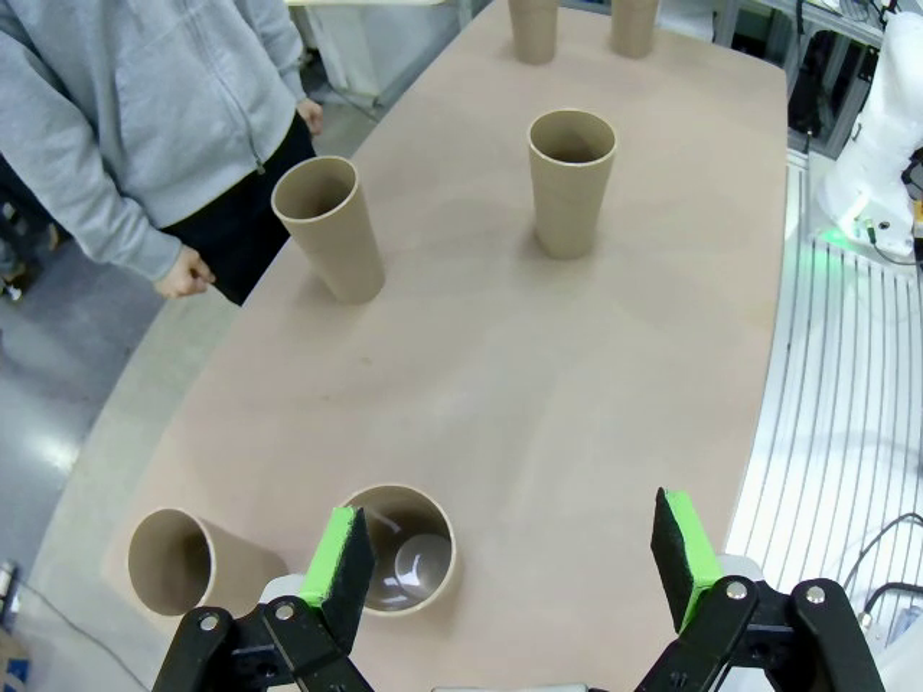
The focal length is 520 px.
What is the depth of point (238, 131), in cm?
62.8
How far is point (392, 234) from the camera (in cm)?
63.8
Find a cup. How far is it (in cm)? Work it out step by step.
Location: (343, 267)
Opposite edges: (297, 242), (369, 221)
Size in the image = sqrt((369 - 297)**2 + (242 - 221)**2) = 75 px
Real size ~ 7.4 cm
Depth = focal length * real size / size in the image = 520 * 7.4 / 75 = 51.3 cm
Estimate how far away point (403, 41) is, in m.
2.072
